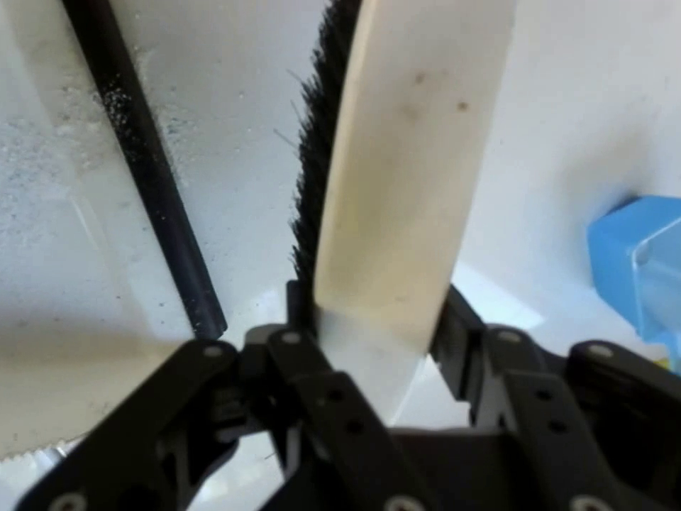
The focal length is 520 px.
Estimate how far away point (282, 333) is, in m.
0.126
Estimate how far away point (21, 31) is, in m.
0.207
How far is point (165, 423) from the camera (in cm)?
9.4
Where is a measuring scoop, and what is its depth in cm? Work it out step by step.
Pixel: (654, 266)
Opposite edges: (653, 195), (653, 343)
Span in pixels = 343 - 195 = 148 px
Physical span ≈ 9.0 cm
Distance from the camera = focal length * physical span / span in pixels = 520 * 9.0 / 148 = 31.6 cm
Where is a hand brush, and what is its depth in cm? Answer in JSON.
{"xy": [406, 184], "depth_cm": 13.4}
